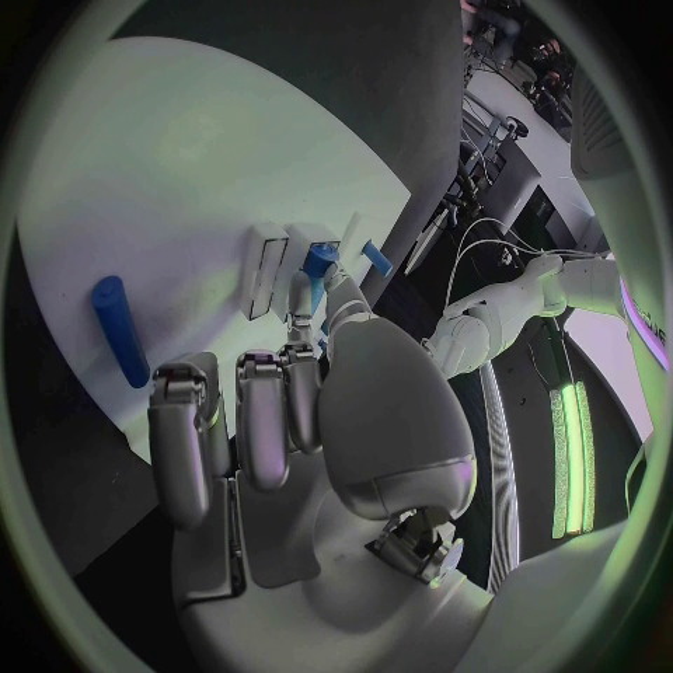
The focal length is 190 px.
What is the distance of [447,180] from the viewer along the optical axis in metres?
0.429

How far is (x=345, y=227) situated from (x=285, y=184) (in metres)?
0.093

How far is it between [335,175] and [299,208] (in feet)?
0.117

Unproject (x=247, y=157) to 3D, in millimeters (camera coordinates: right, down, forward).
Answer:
(-39, -66, 68)

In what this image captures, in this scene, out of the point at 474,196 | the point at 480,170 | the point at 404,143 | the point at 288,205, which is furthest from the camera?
the point at 480,170

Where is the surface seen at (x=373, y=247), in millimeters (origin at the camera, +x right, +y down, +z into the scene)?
(54, -90, 226)

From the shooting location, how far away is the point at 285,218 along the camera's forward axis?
112mm

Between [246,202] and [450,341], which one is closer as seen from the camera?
[246,202]

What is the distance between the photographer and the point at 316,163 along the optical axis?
10.0 cm

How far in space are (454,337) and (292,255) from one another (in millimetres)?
298

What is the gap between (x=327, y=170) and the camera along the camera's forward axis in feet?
0.365

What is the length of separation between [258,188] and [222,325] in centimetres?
8.1

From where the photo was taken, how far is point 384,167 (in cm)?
16.1

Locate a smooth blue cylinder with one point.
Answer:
(119, 330)

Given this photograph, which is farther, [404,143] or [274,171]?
[404,143]

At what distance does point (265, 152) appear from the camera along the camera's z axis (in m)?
0.072

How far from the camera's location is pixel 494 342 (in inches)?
11.16

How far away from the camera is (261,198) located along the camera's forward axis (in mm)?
89
